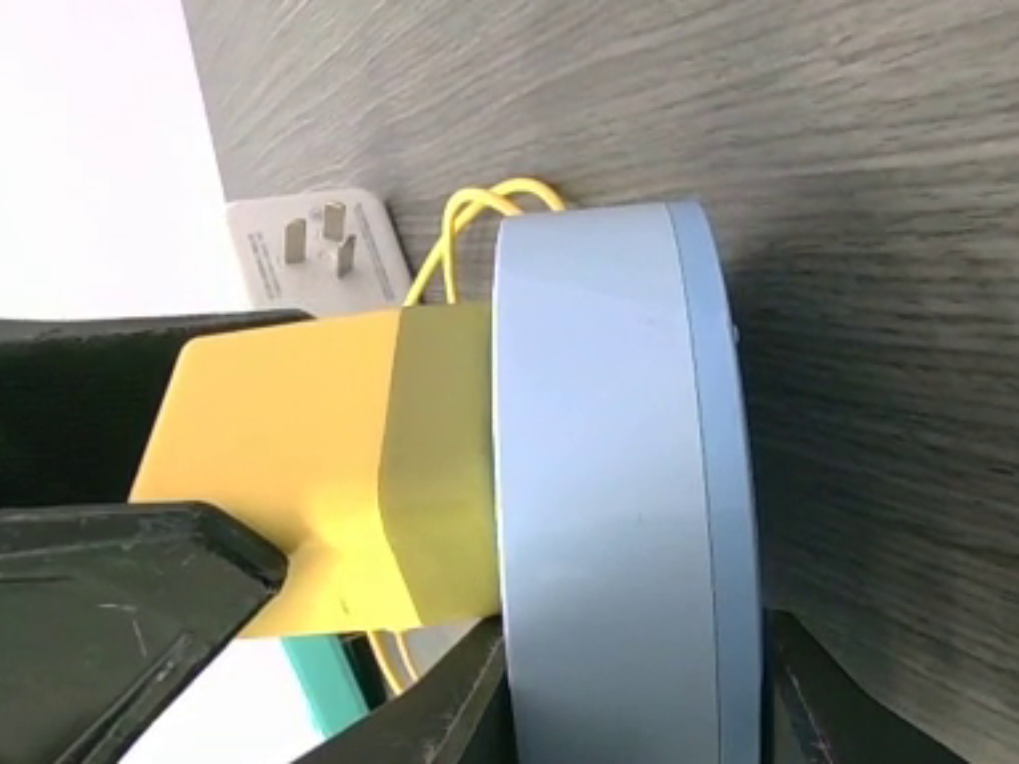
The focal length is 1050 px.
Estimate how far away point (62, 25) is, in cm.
71.9
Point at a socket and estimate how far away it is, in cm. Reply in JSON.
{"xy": [623, 552], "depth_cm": 11.1}
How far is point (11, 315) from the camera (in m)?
0.741
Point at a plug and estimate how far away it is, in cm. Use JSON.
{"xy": [317, 254], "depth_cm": 33.6}
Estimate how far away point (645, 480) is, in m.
0.112
